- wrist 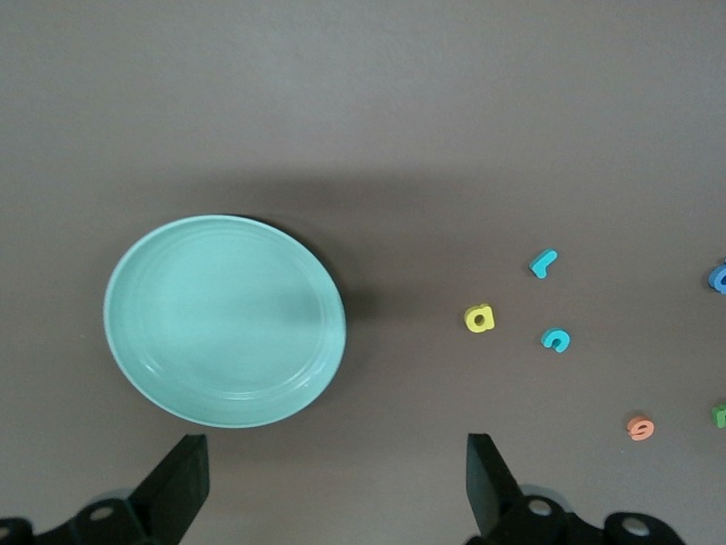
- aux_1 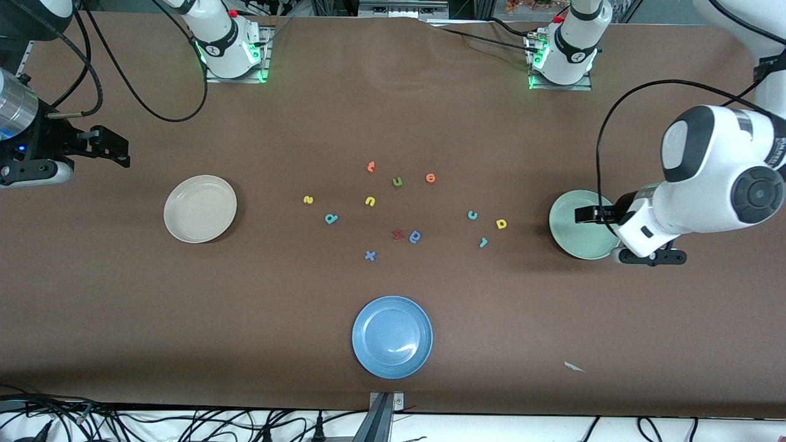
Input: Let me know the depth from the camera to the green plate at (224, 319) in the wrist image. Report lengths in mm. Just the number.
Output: 388
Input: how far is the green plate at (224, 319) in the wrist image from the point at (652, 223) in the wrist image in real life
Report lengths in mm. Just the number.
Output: 391
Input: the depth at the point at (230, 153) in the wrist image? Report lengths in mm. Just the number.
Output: 344
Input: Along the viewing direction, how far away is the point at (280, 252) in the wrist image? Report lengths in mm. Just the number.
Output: 368
